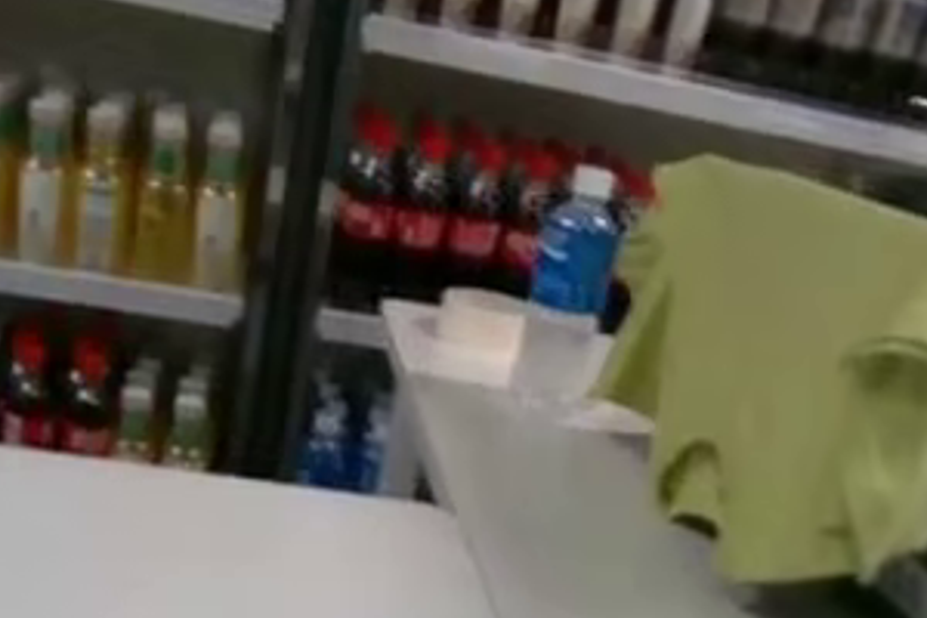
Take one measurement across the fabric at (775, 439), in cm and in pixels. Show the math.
Physical size ≈ 21.1 cm
Edge pixels: (733, 575), (853, 195)
Size in pixels = sqrt((853 - 733)^2 + (575 - 195)^2) = 398 px
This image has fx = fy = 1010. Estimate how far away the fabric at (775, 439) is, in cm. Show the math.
Depth = focal length * physical size / size in pixels = 1010 * 21.1 / 398 = 53.5 cm
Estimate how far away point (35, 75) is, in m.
1.44
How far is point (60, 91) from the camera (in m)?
1.25
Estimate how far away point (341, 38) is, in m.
1.10
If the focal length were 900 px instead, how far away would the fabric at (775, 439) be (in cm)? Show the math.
Depth = focal length * physical size / size in pixels = 900 * 21.1 / 398 = 47.7 cm
